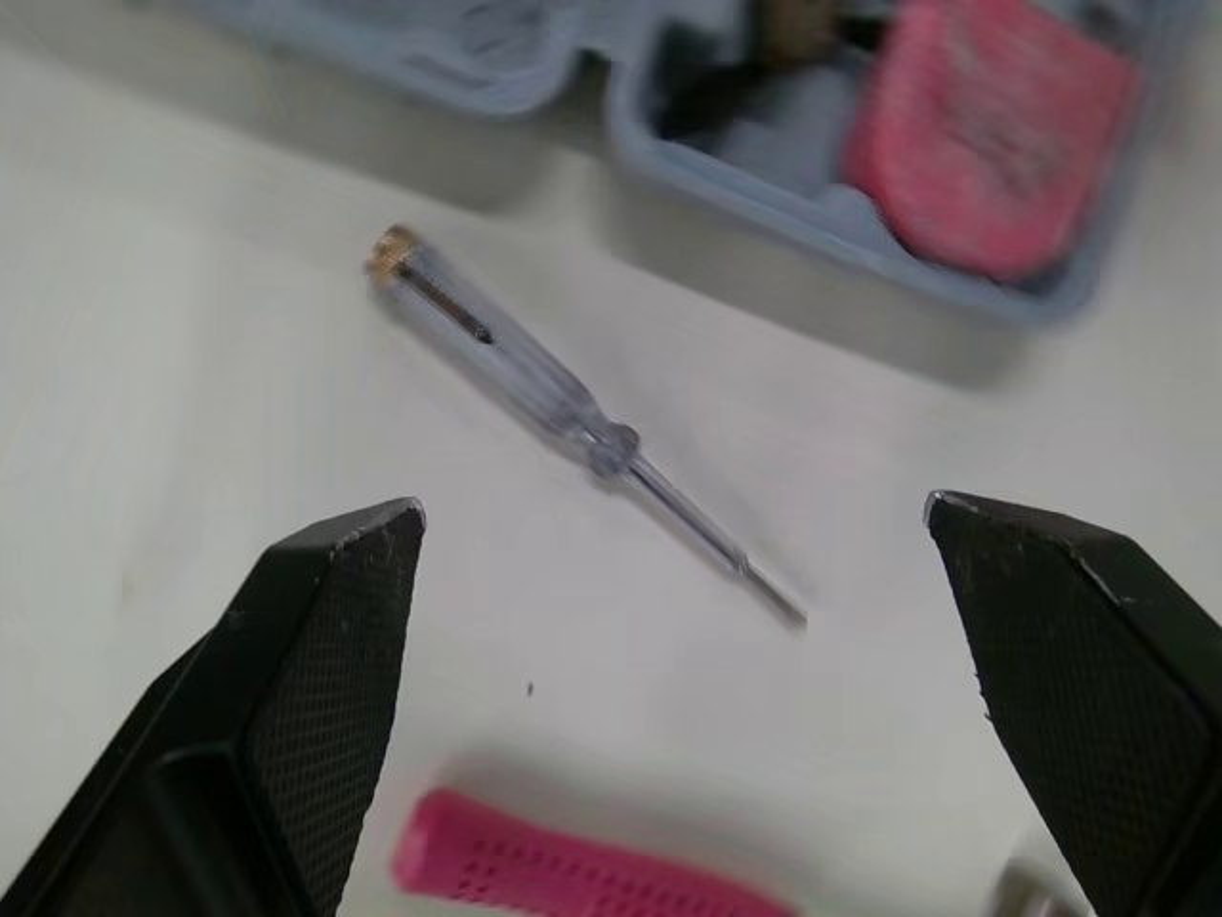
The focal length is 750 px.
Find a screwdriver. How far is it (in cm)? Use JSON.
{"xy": [413, 277], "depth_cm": 15.4}
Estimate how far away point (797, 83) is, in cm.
15.9
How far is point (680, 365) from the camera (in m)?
0.167
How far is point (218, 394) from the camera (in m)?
0.150
